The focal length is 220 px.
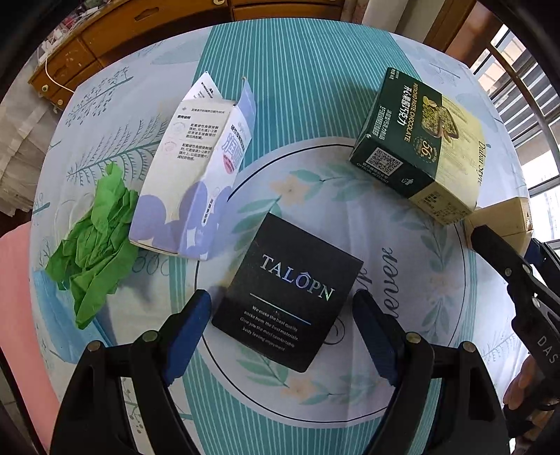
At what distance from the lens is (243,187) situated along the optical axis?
127mm

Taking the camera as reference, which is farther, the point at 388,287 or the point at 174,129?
the point at 388,287

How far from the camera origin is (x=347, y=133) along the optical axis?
131 millimetres

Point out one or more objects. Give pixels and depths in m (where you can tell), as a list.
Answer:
- white-and-purple carton (196,175): 0.094 m
- black TALOPN box (287,291): 0.111 m
- blue mask (56,315)

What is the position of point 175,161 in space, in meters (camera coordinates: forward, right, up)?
(0.094, -0.051, 0.037)

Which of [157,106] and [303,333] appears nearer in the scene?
[303,333]

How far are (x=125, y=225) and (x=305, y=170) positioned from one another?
11.1 centimetres

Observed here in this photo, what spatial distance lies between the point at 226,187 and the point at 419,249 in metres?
0.13

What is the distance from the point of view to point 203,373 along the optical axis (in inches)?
4.36

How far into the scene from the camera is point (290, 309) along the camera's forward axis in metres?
0.11

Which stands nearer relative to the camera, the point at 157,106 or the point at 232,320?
the point at 232,320

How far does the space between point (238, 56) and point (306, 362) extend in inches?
9.75

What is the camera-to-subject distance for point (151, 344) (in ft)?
0.21

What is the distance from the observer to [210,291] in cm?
11.8

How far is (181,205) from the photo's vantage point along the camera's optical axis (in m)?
0.09

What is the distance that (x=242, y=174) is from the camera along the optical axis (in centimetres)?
12.8

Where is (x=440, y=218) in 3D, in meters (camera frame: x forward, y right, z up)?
(0.117, 0.110, 0.013)

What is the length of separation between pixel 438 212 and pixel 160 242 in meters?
0.16
